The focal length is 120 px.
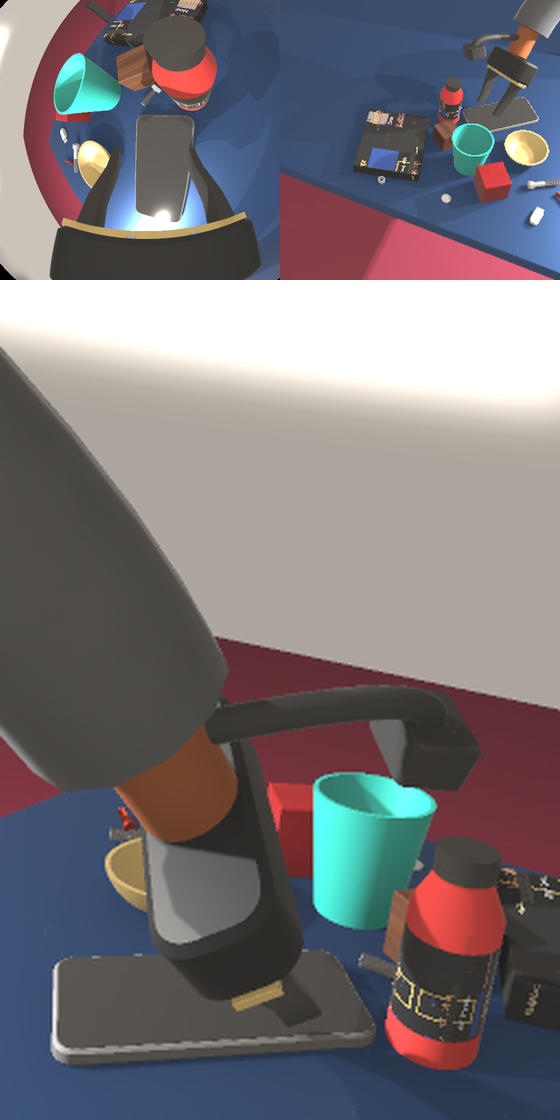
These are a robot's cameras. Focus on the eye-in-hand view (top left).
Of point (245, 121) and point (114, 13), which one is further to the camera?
point (114, 13)

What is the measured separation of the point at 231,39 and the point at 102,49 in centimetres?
23.2

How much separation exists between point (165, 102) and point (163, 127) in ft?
0.11

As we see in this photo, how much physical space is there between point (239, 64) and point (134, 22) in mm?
167

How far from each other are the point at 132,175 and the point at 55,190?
2.81 meters

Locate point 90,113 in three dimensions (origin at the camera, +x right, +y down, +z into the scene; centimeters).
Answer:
(-9.3, -4.9, 21.0)

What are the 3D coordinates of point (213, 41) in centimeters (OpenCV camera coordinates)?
(9.8, -13.3, 10.2)

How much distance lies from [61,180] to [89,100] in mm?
2235

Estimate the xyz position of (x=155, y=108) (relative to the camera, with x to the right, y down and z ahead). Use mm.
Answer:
(21, -41, 153)

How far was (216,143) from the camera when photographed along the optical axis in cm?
12.2

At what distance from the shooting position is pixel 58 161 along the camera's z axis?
0.985 ft

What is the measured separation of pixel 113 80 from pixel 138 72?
0.180 ft

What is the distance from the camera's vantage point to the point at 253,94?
0.301ft

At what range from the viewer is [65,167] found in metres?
0.28

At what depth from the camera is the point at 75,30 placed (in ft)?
4.54

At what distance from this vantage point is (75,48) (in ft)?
4.39

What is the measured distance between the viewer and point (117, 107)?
0.591ft

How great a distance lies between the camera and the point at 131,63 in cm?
11.8

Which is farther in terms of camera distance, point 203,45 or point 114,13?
point 114,13

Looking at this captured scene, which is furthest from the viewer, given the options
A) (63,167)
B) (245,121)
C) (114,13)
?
(114,13)

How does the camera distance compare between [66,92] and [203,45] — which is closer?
[203,45]

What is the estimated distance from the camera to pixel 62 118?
174mm

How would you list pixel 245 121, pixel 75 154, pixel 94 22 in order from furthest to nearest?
pixel 94 22 > pixel 75 154 > pixel 245 121
